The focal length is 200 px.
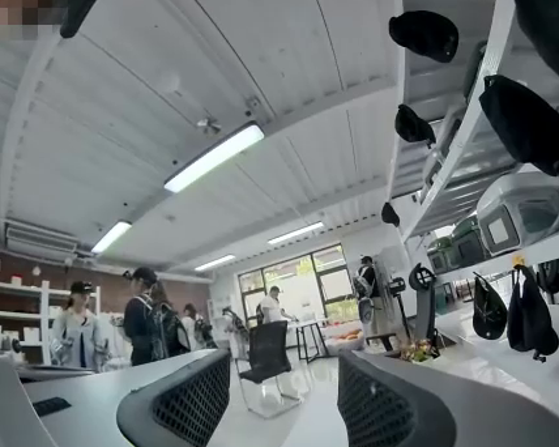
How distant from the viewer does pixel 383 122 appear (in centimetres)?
219.8

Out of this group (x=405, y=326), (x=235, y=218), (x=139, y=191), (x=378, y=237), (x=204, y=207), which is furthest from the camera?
(x=378, y=237)

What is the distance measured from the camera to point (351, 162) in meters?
2.856

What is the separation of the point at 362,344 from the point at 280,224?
272.9 cm

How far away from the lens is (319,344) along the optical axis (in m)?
3.486

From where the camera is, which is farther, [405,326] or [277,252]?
[277,252]

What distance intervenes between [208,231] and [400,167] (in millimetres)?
3474

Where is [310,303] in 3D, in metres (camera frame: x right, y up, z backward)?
(0.759, -1.944, -4.491)

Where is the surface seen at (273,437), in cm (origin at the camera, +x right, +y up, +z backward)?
(-4.7, -171.6, -104.2)

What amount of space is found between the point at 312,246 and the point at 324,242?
31.2 centimetres

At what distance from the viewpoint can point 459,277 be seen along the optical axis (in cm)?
72.8

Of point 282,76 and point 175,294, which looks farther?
point 175,294

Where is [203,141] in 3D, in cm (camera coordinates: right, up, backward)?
(-81.5, 89.9, -202.6)

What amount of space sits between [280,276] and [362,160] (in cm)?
332.3

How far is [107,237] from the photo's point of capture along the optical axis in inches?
93.65

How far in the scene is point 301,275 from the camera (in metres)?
4.762

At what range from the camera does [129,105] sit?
4.638 ft

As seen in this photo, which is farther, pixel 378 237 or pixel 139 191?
pixel 378 237

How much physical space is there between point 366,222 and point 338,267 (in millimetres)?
1309

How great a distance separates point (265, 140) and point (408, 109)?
4.717ft

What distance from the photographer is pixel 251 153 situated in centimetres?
234.1

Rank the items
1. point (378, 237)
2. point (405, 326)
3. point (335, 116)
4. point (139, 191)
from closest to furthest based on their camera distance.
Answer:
point (405, 326) → point (335, 116) → point (139, 191) → point (378, 237)

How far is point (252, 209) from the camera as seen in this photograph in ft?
11.500
